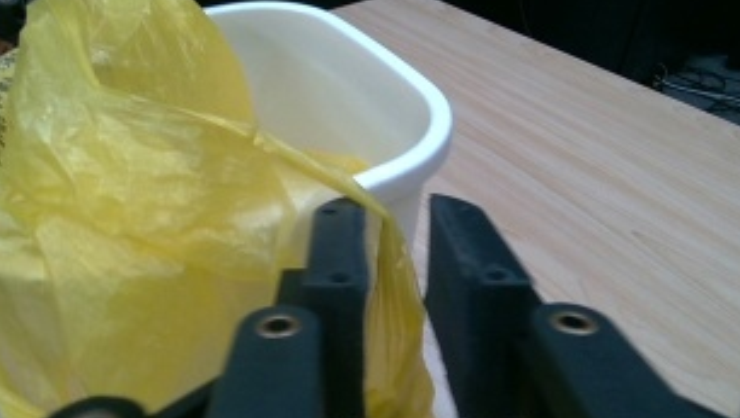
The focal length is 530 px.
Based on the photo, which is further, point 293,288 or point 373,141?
point 373,141

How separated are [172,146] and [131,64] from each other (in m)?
0.065

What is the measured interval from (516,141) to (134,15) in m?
0.318

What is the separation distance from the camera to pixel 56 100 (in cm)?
10.7

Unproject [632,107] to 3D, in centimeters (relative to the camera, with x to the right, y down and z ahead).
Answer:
(22.3, -8.7, 45.3)

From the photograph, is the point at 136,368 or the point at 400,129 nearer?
the point at 136,368

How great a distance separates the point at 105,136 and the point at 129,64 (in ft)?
0.194

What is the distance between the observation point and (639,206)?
35.7 centimetres

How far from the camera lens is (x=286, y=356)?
6.1cm

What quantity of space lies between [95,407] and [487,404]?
0.175ft

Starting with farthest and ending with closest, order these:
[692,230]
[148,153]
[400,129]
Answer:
[692,230], [400,129], [148,153]

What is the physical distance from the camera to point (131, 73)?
0.151 meters

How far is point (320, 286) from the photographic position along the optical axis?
7.2 cm

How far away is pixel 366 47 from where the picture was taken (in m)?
0.205

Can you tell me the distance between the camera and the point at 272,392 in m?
0.056

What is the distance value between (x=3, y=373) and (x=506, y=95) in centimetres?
43.0

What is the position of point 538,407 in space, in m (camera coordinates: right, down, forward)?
(0.022, 0.026, 0.070)

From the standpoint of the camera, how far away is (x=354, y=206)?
99mm

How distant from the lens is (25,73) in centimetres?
11.1

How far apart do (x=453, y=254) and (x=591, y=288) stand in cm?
25.0

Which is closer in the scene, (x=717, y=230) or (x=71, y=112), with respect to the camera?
(x=71, y=112)

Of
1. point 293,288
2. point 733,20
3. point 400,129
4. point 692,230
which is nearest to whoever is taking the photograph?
point 293,288

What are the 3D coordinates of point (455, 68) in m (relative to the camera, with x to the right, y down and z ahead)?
(0.081, -0.134, 0.502)
